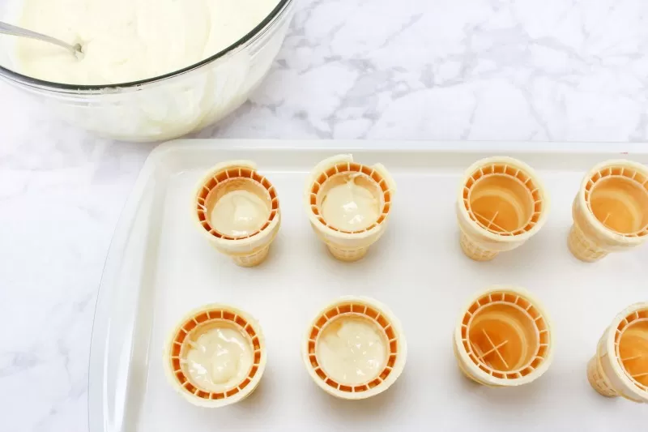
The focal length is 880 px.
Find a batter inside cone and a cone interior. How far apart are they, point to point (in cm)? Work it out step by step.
Batter inside cone: pixel (215, 354), depth ≈ 47.3 cm
Cone interior: pixel (352, 347), depth ≈ 47.3 cm
Difference in the image plane ≈ 7.3 cm
Depth difference = 47.3 - 47.3 = 0.0 cm
Straight-line distance = sqrt(difference in the image plane^2 + depth difference^2) = sqrt(7.3^2 + 0.0^2) = 7.3 cm
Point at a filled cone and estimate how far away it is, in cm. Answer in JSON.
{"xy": [348, 204], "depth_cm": 50.0}
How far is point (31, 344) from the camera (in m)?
0.520
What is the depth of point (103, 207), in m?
0.554
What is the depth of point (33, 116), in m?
0.583
